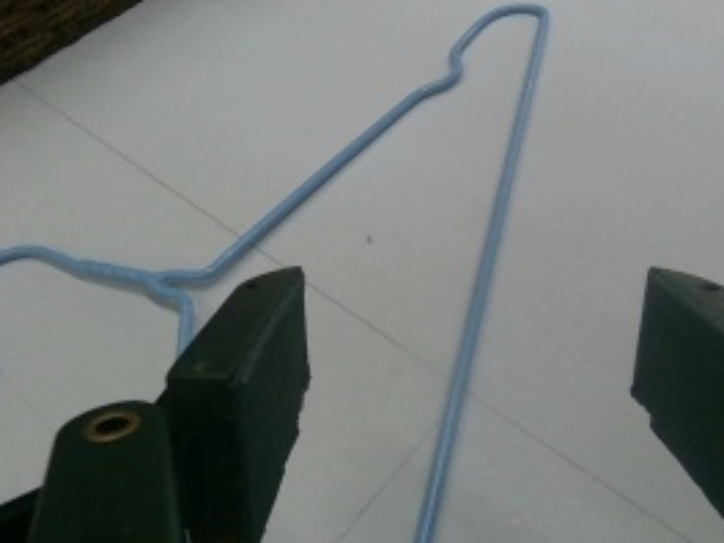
dist point (207, 56) to point (242, 527) (cm)? I'd say 28.9 cm.
Tell me the distance from the camera to point (659, 53). In cm, please. Roughly 26.7 cm.
Tell me the distance from the camera to point (207, 56). In cm, please. 31.6 cm or so.
Report the depth value at point (190, 270). In cm, please. Looks like 23.3 cm.
Compare the depth of point (4, 130) and point (316, 322); which is closer to the camera? Should be point (316, 322).
I need to know which is nearer the camera, point (319, 160) or point (242, 527). Going with point (242, 527).
